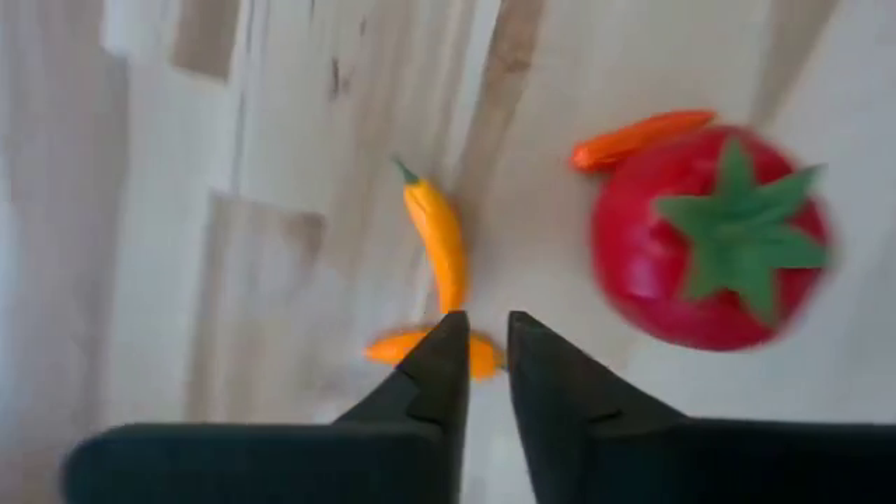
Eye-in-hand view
tool tip to the red tomato, distance please
Answer in meters.

0.061

